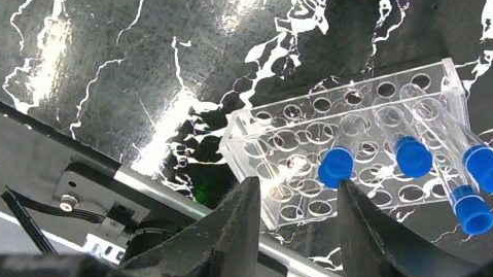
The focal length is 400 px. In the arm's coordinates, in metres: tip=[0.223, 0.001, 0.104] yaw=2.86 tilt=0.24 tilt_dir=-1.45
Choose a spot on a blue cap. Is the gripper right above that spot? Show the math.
Blue cap: at (491, 172)
Where the gripper would land: (315, 60)
Gap right in the image: about 0.071 m
Gap up in the image: about 0.004 m
Image right, in the arm's axes = (cos(yaw), sin(yaw)) = (cos(2.86), sin(2.86)) = (-0.961, 0.278)
Image up, in the arm's axes = (-sin(yaw), cos(yaw)) = (-0.278, -0.961)
Move = gap right * image right + gap up * image up = 0.071 * (-0.961, 0.278) + 0.004 * (-0.278, -0.961) = (-0.069, 0.016) m
Target = tip + move = (0.223, 0.001) + (-0.069, 0.016) = (0.154, 0.017) m
Distance to move = sqrt((-0.069)^2 + 0.016^2) = 0.071 m
Lined up (within 0.02 m)? 0.071 >= 0.02, so no
